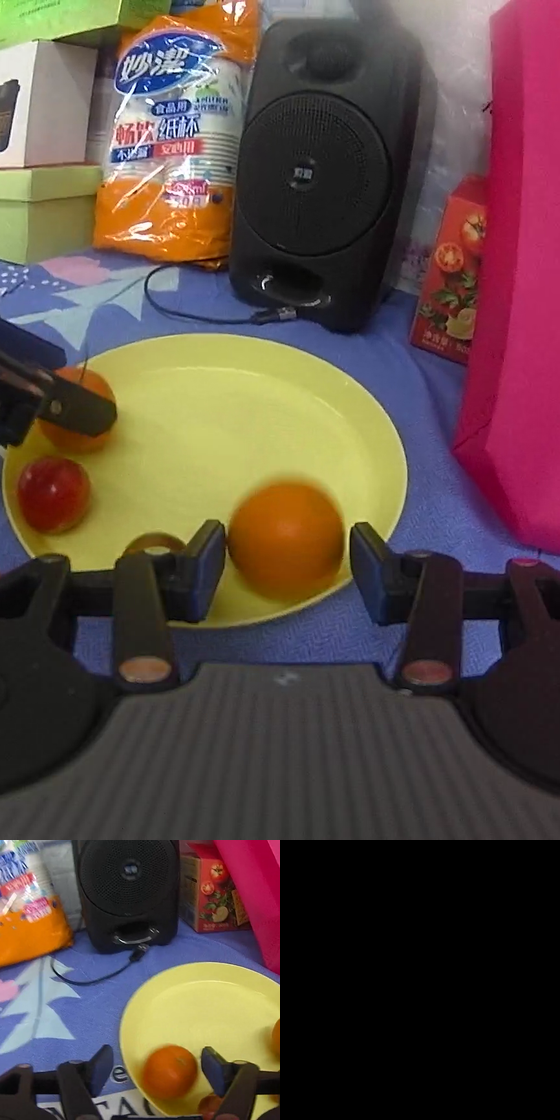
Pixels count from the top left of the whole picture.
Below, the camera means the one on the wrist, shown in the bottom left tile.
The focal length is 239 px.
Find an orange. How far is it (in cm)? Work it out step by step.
Pixel: (169, 1071)
Opposite edges: (145, 1059), (192, 1087)
Size in the image = √((192 − 145)² + (1087 − 1059)²) = 55 px
Actual size ≈ 3.8 cm
Distance from the camera = focal length × actual size ÷ size in the image = 239 × 3.8 ÷ 55 = 16.5 cm
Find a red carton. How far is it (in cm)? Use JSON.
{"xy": [215, 891], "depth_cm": 30.4}
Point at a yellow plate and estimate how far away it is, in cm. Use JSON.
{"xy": [211, 1000], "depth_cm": 24.3}
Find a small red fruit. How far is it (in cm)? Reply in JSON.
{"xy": [210, 1103], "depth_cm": 14.1}
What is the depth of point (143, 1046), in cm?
19.5
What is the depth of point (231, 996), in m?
0.247
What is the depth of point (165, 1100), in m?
0.154
